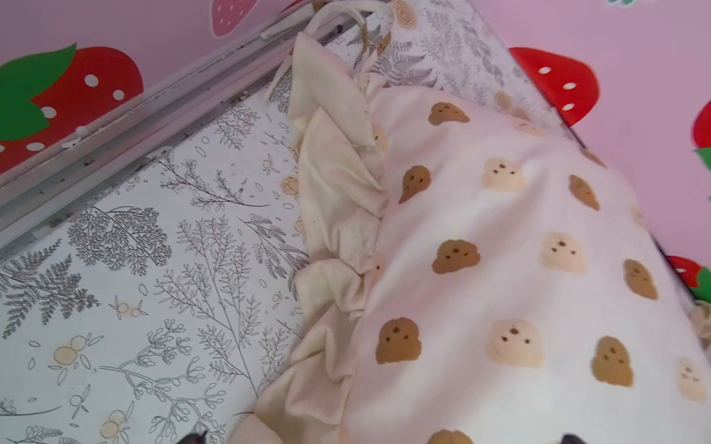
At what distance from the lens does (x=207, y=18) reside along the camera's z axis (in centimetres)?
35.3

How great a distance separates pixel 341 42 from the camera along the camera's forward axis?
1.393 ft

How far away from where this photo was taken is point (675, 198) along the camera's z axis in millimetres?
506

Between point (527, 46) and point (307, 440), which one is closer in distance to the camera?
point (307, 440)

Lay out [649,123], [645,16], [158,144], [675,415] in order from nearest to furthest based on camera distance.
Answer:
[675,415]
[158,144]
[645,16]
[649,123]

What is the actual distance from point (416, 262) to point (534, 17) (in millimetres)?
385

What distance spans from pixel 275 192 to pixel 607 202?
1.010 ft

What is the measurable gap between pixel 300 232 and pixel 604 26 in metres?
0.439

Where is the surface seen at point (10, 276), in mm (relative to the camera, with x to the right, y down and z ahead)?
(-237, 36, 268)

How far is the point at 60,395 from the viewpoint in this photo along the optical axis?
0.257 metres

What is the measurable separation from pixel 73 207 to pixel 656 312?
0.472 meters

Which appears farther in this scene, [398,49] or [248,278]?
[398,49]

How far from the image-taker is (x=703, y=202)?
0.485 meters

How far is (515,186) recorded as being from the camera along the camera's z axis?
11.42 inches

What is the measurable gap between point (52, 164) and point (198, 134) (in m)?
0.109

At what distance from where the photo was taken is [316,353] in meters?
0.308

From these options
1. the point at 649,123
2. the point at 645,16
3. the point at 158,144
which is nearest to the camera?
the point at 158,144

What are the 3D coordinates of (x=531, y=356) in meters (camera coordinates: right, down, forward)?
(0.121, 0.087, 0.229)

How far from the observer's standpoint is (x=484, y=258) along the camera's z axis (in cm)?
26.6

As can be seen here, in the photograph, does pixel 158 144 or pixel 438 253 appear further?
pixel 158 144

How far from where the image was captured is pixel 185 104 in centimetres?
35.8

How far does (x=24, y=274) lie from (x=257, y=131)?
20.0cm

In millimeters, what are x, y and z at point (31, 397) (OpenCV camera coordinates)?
(-214, 110, 252)
